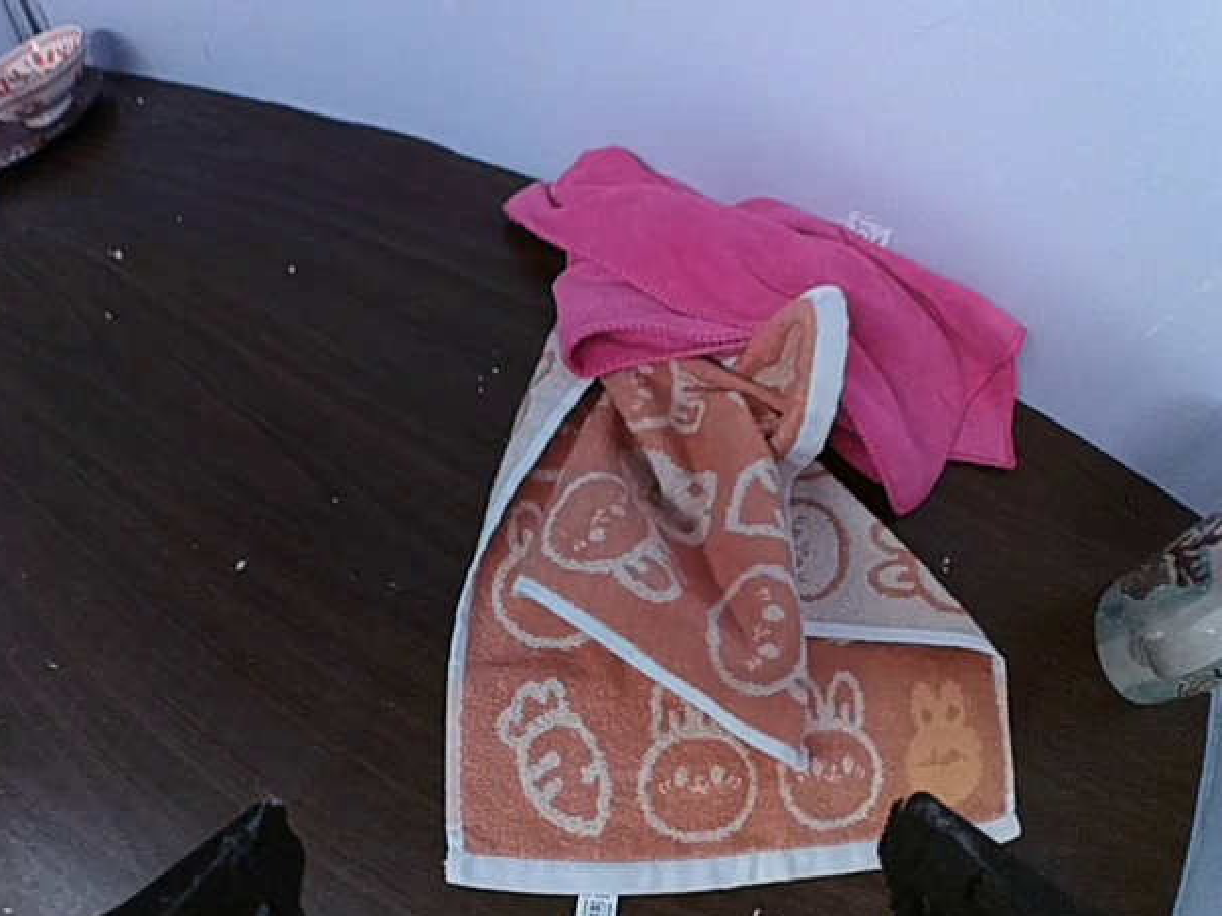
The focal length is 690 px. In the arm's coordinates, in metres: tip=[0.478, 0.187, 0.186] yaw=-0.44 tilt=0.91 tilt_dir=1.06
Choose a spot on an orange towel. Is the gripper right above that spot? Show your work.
Orange towel: at (706, 669)
Going straight down, the gripper lands at: (554, 834)
Offset right in the image ≈ 0.051 m
Offset up in the image ≈ 0.056 m
Image right, in the arm's axes = (cos(yaw), sin(yaw)) = (cos(-0.44), sin(-0.44)) = (0.905, -0.426)
Image up, in the arm's axes = (-sin(yaw), cos(yaw)) = (0.426, 0.905)
Move = offset right · image right + offset up · image up = 0.051 · (0.905, -0.426) + 0.056 · (0.426, 0.905) = (0.070, 0.029) m
Target = tip + move = (0.478, 0.187) + (0.070, 0.029) = (0.548, 0.216) m
Length of the move = √(0.070² + 0.029²) = 0.076 m
Lined up (within 0.02 m)? 0.076 ≥ 0.02, so no
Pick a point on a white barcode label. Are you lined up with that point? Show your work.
White barcode label: at (598, 910)
Going straight down, the gripper lands at: (554, 834)
Offset right in the image ≈ 0.017 m
Offset up in the image ≈ -0.032 m
Image right, in the arm's axes = (cos(yaw), sin(yaw)) = (cos(-0.44), sin(-0.44)) = (0.905, -0.426)
Image up, in the arm's axes = (-sin(yaw), cos(yaw)) = (0.426, 0.905)
Move = offset right · image right + offset up · image up = 0.017 · (0.905, -0.426) + (-0.032) · (0.426, 0.905) = (0.002, -0.036) m
Target = tip + move = (0.478, 0.187) + (0.002, -0.036) = (0.480, 0.151) m
Length of the move = √(0.002² + (-0.036)²) = 0.036 m
Lined up (within 0.02 m)? 0.036 ≥ 0.02, so no
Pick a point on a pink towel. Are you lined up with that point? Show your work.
Pink towel: at (675, 274)
Going straight down, the gripper lands at: (554, 834)
Offset right in the image ≈ 0.054 m
Offset up in the image ≈ 0.241 m
Image right, in the arm's axes = (cos(yaw), sin(yaw)) = (cos(-0.44), sin(-0.44)) = (0.905, -0.426)
Image up, in the arm's axes = (-sin(yaw), cos(yaw)) = (0.426, 0.905)
Move = offset right · image right + offset up · image up = 0.054 · (0.905, -0.426) + 0.241 · (0.426, 0.905) = (0.152, 0.195) m
Target = tip + move = (0.478, 0.187) + (0.152, 0.195) = (0.630, 0.382) m
Length of the move = √(0.152² + 0.195²) = 0.247 m
Lined up (within 0.02 m)? 0.247 ≥ 0.02, so no
